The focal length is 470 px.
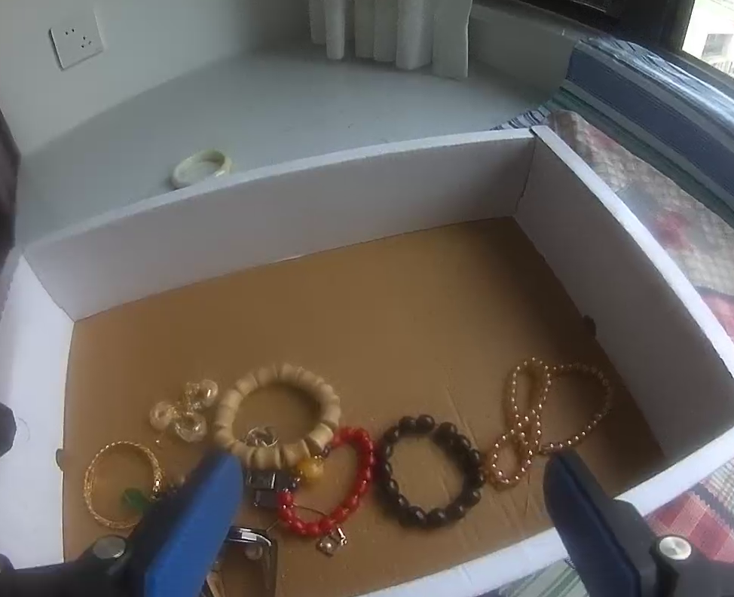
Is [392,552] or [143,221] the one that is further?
[143,221]

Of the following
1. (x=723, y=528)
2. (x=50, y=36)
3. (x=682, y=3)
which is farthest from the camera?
(x=50, y=36)

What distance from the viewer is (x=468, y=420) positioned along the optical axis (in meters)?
0.310

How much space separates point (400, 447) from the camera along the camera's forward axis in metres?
0.299

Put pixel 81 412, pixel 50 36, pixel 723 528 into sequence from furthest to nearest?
pixel 50 36
pixel 81 412
pixel 723 528

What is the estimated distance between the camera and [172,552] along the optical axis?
7.4cm

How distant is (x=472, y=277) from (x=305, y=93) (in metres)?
0.448

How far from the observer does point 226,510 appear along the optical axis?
0.327 feet

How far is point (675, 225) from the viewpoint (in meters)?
0.428

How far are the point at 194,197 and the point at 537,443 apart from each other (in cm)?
31.2

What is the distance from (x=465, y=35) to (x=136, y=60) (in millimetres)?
593

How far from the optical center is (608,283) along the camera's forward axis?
319mm

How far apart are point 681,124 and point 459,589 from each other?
1.887 feet

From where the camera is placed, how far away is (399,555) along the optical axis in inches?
10.01

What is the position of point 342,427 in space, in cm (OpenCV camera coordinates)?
(-1.7, 8.9, 31.1)

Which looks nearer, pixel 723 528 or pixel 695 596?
pixel 695 596

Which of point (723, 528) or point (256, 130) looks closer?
point (723, 528)

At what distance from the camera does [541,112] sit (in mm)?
588

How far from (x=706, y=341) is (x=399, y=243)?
273 millimetres

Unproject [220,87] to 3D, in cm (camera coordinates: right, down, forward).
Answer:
(-25.8, -36.8, 72.1)

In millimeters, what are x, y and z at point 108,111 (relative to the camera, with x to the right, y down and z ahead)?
(-500, -363, 740)

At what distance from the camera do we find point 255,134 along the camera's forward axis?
0.596 meters

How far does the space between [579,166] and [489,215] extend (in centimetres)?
11.3
